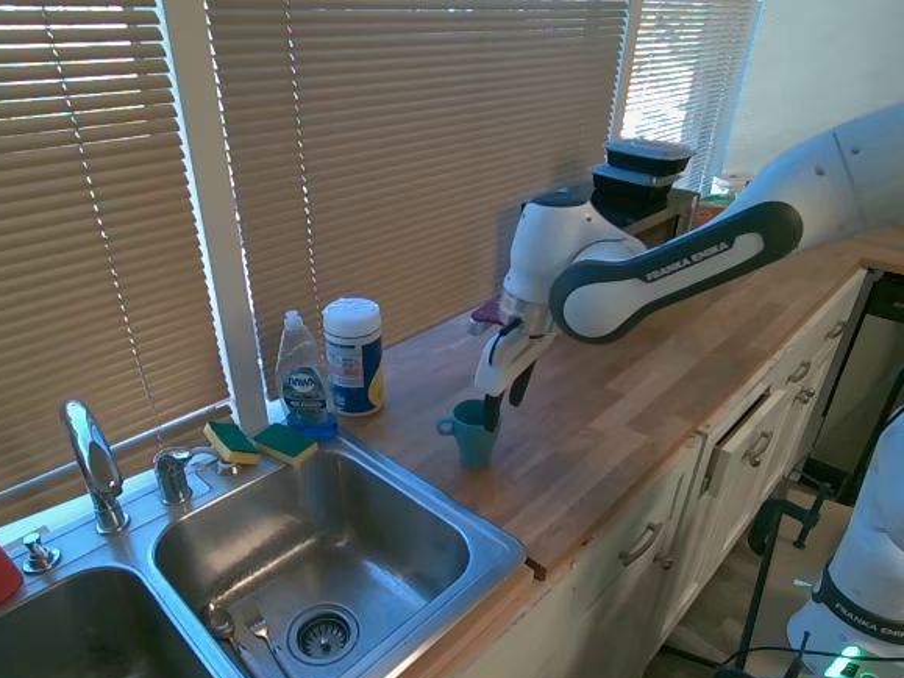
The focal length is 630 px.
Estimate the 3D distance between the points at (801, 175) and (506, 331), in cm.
35.8
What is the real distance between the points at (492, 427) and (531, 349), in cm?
13.2
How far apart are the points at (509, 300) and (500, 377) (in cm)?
10.3
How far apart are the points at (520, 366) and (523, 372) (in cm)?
8.4
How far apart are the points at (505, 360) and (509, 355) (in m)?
0.011
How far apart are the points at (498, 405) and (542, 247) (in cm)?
24.4
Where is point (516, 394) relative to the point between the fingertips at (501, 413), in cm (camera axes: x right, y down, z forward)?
2.5, -2.9, 1.9
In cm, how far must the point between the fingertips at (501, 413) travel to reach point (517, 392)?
4.4
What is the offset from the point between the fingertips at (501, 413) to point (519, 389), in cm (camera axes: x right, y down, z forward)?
2.9, -3.6, 1.1
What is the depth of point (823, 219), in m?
0.623
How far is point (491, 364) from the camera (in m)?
0.832
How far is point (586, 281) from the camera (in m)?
0.697
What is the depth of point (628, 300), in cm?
68.7
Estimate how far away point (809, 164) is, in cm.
62.0
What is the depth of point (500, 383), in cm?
85.0
